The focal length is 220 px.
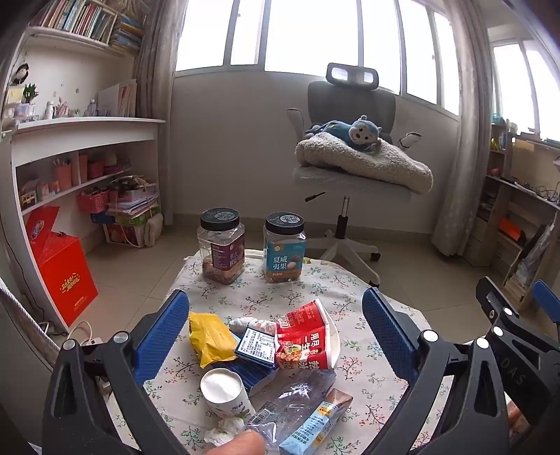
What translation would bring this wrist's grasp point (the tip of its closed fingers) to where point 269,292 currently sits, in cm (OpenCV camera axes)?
(-1.4, 10.8, 36.9)

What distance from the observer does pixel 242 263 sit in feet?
1.85

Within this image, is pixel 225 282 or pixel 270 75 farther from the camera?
pixel 270 75

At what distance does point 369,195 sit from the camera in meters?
0.72

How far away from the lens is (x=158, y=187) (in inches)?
48.54

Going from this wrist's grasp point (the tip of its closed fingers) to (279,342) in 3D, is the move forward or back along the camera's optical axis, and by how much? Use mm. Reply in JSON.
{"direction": "forward", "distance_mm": 179}

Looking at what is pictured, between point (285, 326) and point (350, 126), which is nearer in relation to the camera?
point (285, 326)

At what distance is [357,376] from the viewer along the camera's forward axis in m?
0.29

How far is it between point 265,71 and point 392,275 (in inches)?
56.09

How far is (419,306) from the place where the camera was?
0.81 metres

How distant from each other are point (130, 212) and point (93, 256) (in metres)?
0.42

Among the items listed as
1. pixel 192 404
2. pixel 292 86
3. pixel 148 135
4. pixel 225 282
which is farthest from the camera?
pixel 292 86

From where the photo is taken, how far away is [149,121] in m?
0.91

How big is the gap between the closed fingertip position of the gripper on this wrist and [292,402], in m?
0.22

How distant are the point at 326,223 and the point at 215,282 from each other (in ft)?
3.52

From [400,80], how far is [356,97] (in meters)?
0.51

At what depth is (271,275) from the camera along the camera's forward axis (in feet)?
1.75

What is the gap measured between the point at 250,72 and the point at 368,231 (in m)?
1.34

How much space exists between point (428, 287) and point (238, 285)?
1.05m

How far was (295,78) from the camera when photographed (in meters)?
1.08

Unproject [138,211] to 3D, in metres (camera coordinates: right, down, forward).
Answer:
(-0.766, -0.115, 1.026)

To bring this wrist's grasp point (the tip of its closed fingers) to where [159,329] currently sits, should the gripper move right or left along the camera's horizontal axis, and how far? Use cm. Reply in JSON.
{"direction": "left", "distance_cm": 5.2}

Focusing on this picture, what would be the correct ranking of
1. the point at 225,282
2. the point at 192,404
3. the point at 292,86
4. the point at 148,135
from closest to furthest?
the point at 192,404 → the point at 225,282 → the point at 148,135 → the point at 292,86

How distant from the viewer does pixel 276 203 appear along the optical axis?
1.41m

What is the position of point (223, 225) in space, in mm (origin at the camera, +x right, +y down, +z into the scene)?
(-114, -14, 464)

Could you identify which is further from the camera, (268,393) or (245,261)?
(245,261)

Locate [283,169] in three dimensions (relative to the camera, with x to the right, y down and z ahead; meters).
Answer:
(0.047, -0.389, 1.323)
